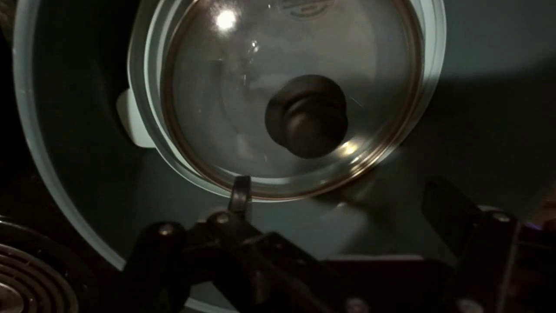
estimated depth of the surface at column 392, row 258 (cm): 9.8
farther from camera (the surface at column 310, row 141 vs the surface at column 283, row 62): surface at column 283, row 62
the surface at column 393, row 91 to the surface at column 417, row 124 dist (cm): 3.5
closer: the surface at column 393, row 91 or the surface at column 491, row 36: surface at column 491, row 36
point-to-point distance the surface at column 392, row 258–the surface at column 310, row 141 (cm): 10.2
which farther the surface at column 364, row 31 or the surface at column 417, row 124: surface at column 417, row 124
